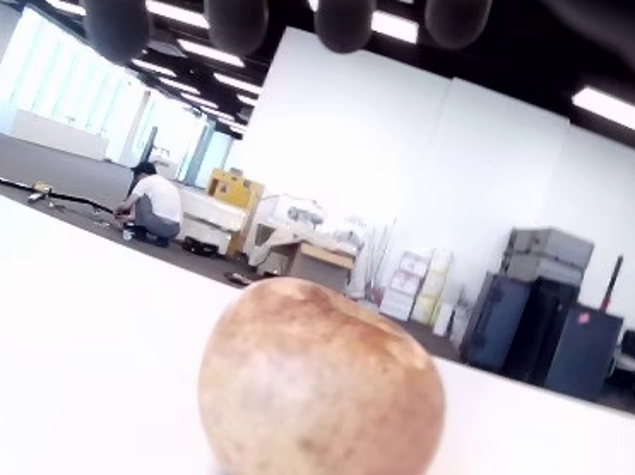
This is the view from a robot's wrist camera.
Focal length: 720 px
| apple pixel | column 320, row 393 |
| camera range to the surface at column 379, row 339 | 22.3 cm. |
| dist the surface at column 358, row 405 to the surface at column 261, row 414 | 2.9 cm. |
